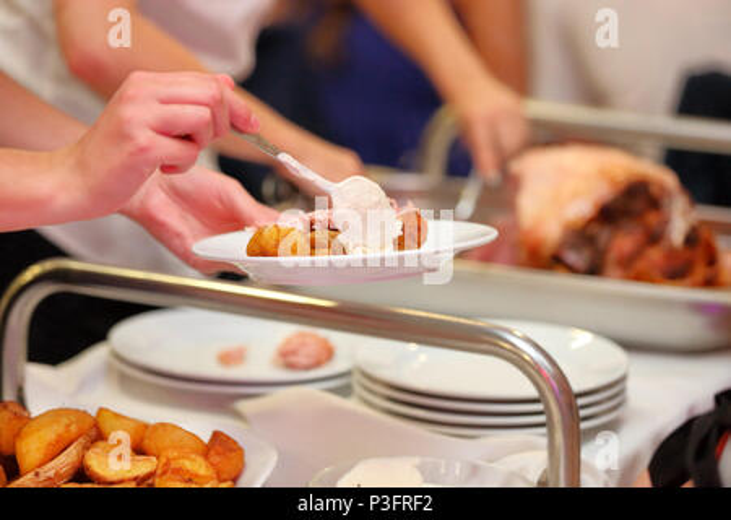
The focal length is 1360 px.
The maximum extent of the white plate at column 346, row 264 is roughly 23.0 centimeters.
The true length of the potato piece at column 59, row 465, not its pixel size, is 8.1 centimeters.
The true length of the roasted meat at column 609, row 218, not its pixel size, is 31.2 centimeters.
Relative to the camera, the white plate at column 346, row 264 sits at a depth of 101.1 centimeters.
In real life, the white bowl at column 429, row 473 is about 18.7 centimeters long.
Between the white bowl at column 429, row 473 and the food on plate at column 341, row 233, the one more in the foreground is the food on plate.
